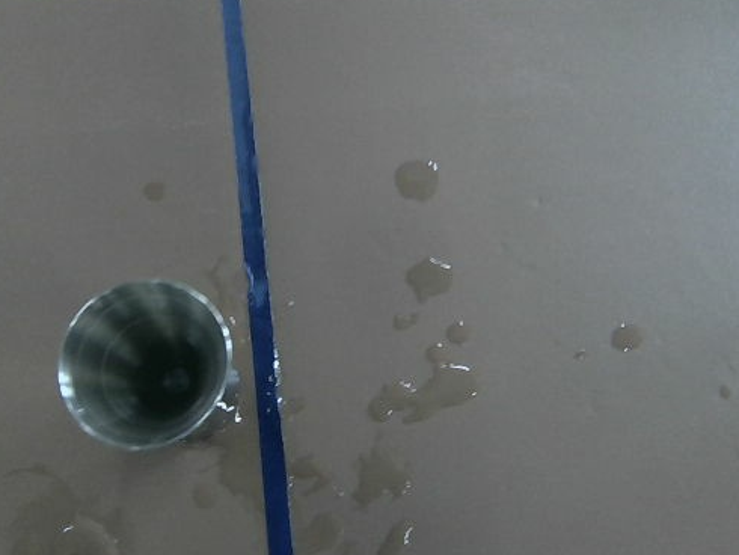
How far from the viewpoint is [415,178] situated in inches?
13.59

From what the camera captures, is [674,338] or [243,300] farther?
[674,338]

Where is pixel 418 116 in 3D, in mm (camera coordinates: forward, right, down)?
(353, 24, -81)

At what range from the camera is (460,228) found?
342mm

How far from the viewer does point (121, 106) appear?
1.096 feet

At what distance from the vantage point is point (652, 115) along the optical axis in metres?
0.371

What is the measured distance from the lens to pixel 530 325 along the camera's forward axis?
1.100 feet

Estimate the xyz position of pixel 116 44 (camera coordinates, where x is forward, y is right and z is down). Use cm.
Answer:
(34.1, -12.4, -11.4)

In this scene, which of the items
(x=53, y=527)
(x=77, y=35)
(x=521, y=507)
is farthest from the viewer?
(x=77, y=35)

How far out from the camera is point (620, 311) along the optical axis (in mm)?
343

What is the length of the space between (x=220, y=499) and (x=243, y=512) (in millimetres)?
11

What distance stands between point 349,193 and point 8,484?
19.7 centimetres

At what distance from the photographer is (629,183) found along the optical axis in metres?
0.360

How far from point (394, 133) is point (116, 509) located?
0.705ft

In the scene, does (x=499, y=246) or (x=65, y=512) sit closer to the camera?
(x=65, y=512)

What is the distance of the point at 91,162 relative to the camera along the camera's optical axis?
325 mm

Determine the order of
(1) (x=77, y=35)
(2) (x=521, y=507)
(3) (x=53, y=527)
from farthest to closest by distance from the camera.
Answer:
(1) (x=77, y=35)
(2) (x=521, y=507)
(3) (x=53, y=527)

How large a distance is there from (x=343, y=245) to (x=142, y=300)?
13.6cm

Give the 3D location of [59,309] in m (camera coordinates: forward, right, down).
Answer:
(0.308, -0.138, 0.014)

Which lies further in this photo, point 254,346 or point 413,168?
point 413,168

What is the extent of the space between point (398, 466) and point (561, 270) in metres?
0.123

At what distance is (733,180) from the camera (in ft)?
1.208

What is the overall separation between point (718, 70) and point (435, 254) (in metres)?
0.191
